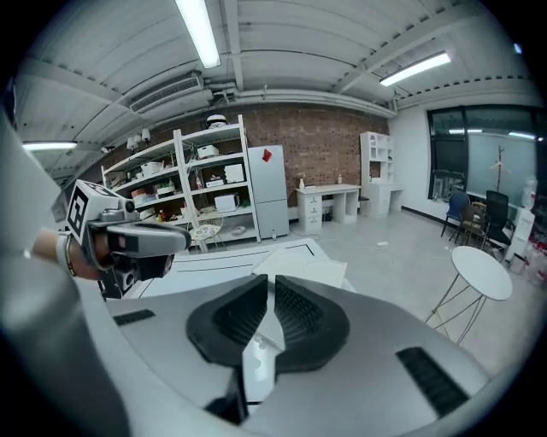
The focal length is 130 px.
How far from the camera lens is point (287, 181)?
2590mm

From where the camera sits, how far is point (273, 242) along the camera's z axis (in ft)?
7.04

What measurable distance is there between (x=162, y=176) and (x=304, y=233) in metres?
2.97

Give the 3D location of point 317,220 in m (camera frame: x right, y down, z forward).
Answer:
(0.819, 0.126, 2.325)

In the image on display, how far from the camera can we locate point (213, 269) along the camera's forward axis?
0.48 meters

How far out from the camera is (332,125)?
2.35m

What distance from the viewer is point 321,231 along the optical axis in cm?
228.3

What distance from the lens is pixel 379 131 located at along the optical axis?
2.48 m

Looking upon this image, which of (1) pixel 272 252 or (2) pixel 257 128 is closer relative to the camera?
(1) pixel 272 252

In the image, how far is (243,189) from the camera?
241.2 cm

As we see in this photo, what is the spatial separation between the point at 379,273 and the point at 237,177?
2262mm

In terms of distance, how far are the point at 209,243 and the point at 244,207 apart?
992mm

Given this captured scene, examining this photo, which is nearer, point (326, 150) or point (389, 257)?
point (389, 257)

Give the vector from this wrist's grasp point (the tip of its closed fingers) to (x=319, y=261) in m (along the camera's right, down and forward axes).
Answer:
(0.144, 0.090, 0.254)

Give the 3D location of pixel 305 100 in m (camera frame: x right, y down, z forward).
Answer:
(0.621, -2.207, 1.980)

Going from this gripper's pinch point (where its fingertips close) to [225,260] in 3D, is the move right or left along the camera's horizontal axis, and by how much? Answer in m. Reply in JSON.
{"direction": "left", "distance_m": 0.209}

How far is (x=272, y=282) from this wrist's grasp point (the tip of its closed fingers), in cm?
24.8

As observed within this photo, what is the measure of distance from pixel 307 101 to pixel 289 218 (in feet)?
8.18

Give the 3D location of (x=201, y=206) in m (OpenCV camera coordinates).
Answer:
(-1.442, -0.155, 2.377)

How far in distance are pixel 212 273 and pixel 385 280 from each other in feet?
5.40

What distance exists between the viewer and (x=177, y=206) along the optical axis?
2320 mm

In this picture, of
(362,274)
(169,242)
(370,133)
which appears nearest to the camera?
(169,242)

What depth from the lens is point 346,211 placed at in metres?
2.66

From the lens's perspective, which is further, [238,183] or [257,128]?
[257,128]

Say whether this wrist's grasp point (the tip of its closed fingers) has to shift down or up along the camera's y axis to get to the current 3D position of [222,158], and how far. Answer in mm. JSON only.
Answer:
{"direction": "up", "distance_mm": 855}

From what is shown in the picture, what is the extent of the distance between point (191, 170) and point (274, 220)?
6.147 ft

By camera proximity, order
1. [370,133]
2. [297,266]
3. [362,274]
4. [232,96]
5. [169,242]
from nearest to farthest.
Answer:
[169,242]
[297,266]
[362,274]
[232,96]
[370,133]
